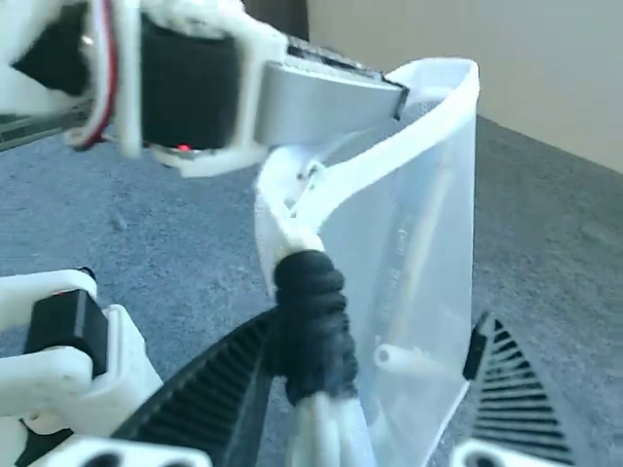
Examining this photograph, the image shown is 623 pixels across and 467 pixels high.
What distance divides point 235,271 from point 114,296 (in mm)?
100

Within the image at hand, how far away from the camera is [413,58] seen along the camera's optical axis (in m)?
0.647

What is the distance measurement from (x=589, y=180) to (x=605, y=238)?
0.096 metres

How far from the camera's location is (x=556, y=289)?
1.185 feet

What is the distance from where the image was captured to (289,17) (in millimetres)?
796

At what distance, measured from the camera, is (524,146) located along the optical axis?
1.732 feet

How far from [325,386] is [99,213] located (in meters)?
0.421

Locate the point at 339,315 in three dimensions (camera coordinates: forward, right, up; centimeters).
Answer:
(10.9, 0.4, -2.0)

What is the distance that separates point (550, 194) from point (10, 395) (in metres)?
0.469

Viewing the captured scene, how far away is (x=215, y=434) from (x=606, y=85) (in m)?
0.532

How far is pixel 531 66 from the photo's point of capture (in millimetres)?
517

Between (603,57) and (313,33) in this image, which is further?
(313,33)

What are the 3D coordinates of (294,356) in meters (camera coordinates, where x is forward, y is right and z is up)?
(0.105, -0.007, -0.029)

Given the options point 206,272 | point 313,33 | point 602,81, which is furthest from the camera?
point 313,33

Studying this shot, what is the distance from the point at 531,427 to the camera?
0.260 ft

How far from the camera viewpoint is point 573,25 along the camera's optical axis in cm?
45.9

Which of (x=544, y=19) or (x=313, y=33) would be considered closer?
(x=544, y=19)

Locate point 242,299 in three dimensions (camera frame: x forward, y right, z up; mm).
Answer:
(361, -66, -54)

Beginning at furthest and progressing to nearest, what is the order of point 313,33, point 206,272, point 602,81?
1. point 313,33
2. point 602,81
3. point 206,272

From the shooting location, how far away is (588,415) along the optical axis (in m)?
0.283

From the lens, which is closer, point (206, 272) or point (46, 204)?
point (206, 272)

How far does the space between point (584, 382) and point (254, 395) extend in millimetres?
288

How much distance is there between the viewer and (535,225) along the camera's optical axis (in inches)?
16.54
